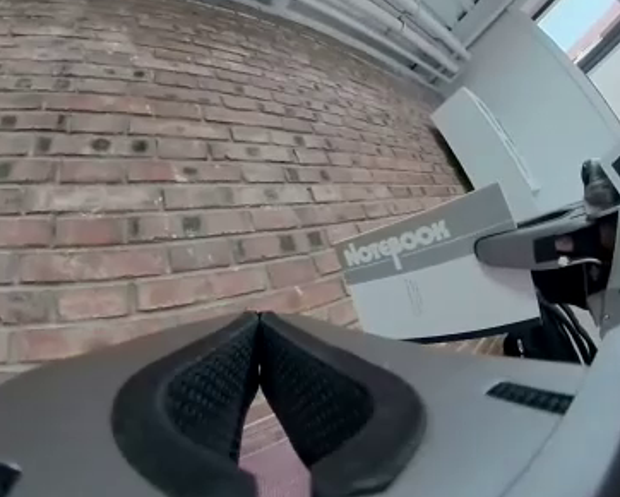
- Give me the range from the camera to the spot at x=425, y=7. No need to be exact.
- Its depth is about 155 centimeters.
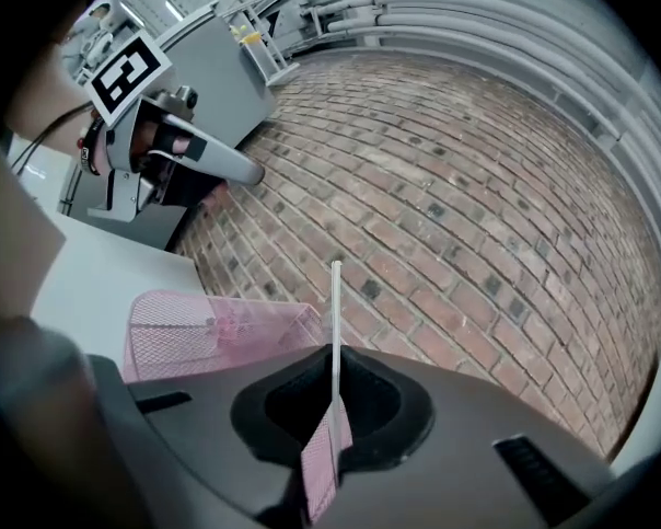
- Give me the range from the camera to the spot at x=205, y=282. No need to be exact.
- Its depth is about 54 centimeters.
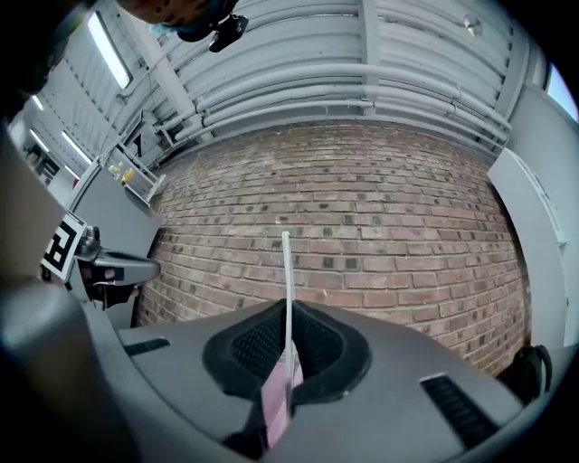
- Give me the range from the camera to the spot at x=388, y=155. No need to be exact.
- Its depth is about 64 centimeters.
